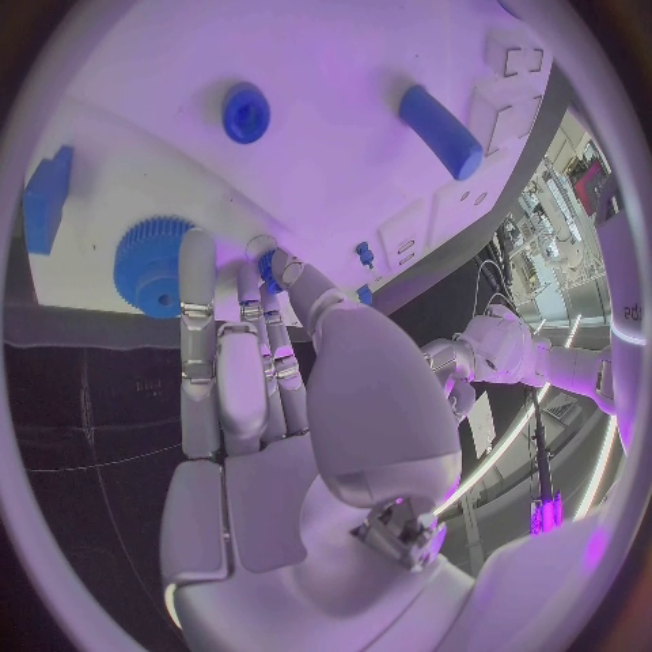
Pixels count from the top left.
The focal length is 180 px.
**Question:** The spot at column 198, row 151 is it farther from camera than the spot at column 258, row 201?
[1] Yes [2] No
**Answer:** [2] No

**Question:** When you look at this picture and think about how far things are from the camera, which would you say is nearer, the spot at column 257, row 163 or the spot at column 265, row 224?
[1] the spot at column 257, row 163 [2] the spot at column 265, row 224
**Answer:** [1] the spot at column 257, row 163

**Question:** Depth reading at the spot at column 284, row 208?
[1] 36 inches [2] 4 inches [3] 8 inches [4] 17 inches
**Answer:** [2] 4 inches

